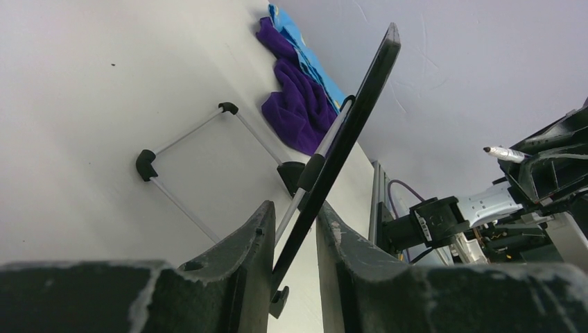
the marker located at (x=505, y=154) lateral offset (cm; use signs: + is right) = +17.7
fingertips to the marker located at (x=505, y=154) along approach axis (cm) = 8.7
